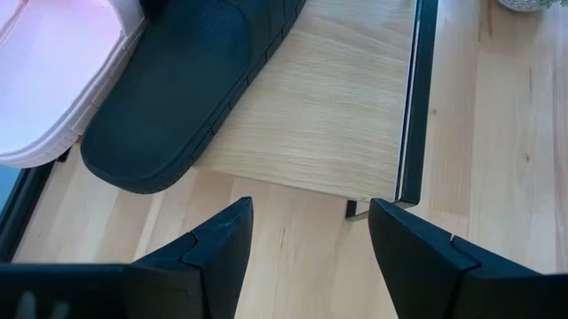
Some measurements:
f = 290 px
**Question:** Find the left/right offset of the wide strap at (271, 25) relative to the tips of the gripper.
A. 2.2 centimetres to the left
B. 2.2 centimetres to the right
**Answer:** A

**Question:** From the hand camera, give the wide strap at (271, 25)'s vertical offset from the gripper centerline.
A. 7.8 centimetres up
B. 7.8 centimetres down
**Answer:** A

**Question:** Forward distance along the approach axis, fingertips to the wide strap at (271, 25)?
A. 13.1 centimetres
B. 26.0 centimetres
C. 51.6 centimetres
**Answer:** A

